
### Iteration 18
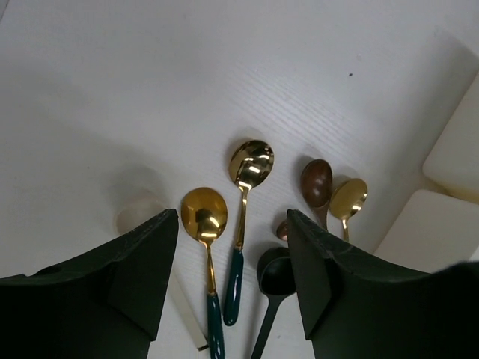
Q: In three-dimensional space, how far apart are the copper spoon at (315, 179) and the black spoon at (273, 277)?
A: 9.8cm
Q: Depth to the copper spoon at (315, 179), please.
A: 25.7cm
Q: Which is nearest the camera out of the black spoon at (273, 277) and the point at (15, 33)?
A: the point at (15, 33)

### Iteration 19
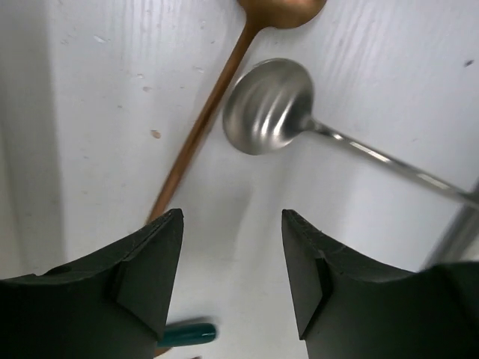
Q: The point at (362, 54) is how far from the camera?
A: 15.0cm

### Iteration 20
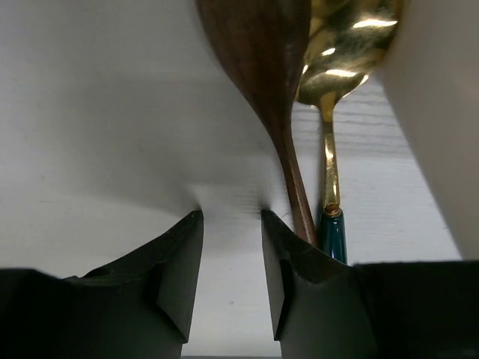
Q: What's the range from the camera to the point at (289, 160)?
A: 12.1cm
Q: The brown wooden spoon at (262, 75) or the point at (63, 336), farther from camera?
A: the brown wooden spoon at (262, 75)

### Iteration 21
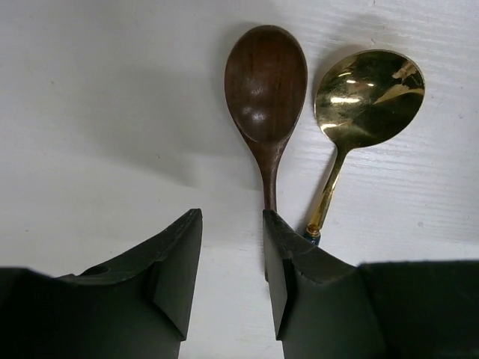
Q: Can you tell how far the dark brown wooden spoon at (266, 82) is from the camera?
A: 10.9cm
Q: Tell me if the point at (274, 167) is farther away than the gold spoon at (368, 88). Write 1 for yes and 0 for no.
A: 1
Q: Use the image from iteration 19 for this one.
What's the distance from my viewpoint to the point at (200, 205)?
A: 18.3cm
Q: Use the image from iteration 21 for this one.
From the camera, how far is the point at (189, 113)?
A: 13.4cm
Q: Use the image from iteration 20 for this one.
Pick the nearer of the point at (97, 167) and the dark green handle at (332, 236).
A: the point at (97, 167)
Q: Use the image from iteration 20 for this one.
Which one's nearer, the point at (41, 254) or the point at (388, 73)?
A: the point at (388, 73)
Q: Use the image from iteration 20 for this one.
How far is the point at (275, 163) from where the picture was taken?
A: 12.6cm
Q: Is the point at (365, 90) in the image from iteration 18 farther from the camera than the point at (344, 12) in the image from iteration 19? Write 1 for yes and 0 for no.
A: 1
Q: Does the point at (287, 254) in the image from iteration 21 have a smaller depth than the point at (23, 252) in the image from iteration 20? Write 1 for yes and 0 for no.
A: 1
